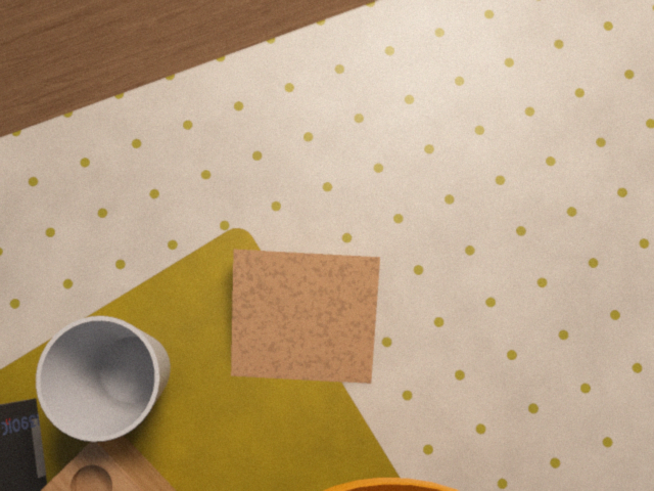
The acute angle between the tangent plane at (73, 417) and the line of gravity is 8°.
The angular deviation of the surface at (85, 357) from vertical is 8°.
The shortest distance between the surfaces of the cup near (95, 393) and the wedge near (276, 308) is 50 millimetres.
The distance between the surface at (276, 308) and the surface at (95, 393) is 157 millimetres.
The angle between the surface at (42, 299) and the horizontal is 0°.
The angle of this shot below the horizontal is 84°.
